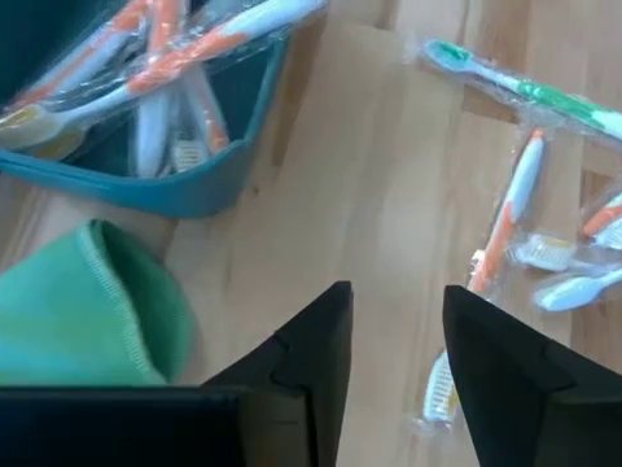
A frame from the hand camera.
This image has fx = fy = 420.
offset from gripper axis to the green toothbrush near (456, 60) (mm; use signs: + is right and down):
(49, -70)
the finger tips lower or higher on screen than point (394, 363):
higher
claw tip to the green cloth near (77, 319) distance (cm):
16
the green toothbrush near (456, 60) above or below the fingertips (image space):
above
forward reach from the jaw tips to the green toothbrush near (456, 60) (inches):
8
